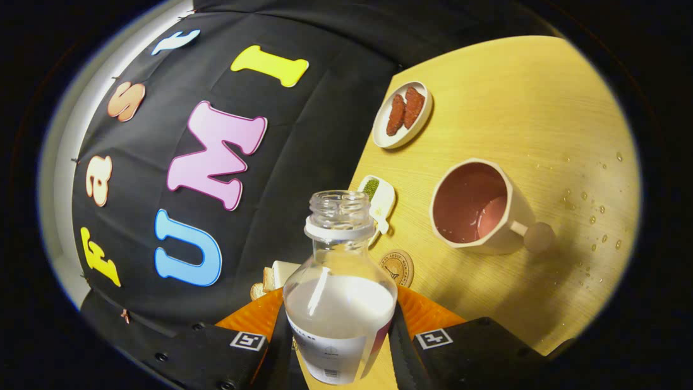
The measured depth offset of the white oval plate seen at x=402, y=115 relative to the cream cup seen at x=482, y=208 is 25.8 centimetres.
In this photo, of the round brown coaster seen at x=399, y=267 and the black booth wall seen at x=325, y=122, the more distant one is the black booth wall.
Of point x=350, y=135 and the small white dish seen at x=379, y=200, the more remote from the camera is point x=350, y=135.
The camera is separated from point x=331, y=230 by 8.9 centimetres.
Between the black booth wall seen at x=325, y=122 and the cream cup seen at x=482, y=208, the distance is 59.6 centimetres.
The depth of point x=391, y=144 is 44.2 centimetres.
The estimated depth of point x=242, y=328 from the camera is 7.0 centimetres.
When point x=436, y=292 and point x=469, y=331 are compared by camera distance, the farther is point x=436, y=292.
